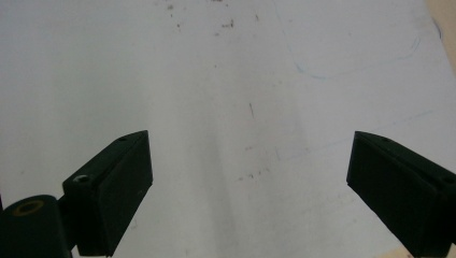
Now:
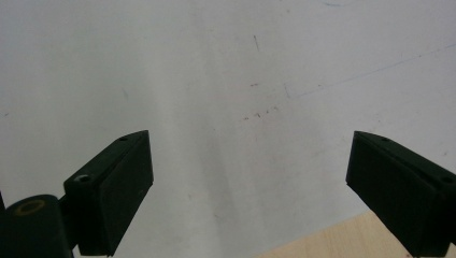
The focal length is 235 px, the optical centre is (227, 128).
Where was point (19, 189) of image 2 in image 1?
hidden
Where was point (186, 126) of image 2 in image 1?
[186, 185]
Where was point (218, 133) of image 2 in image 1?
[215, 192]
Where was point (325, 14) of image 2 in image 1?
[312, 85]
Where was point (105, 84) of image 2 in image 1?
hidden
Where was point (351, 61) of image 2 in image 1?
[334, 127]
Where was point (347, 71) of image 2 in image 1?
[332, 136]
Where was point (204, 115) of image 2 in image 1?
[203, 175]
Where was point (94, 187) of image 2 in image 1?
on the gripper
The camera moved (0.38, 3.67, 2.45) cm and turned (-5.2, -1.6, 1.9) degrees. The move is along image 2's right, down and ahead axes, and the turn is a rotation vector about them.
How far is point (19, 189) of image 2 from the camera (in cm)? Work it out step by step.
Same point in image 1: hidden, so can't triangulate
Depth by eye ~ 18.4 cm
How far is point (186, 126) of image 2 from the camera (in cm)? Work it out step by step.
Same point in image 1: (186, 185)
Lens distortion: small
Corrected for the turn = (186, 185) rotated by (5.2, 1.6, -1.9) degrees = (195, 164)
Parallax in y = 164 - 126 = 38 px
Pixels from centre = 164 - 128 = 36 px
Depth = (focal length * move down - pixels from centre * move ahead) / parallax = (235 * 3.67 - 36 * 2.45) / 38 = (862.45 - 88.2) / 38 = 774.25 / 38 = 20.4 cm
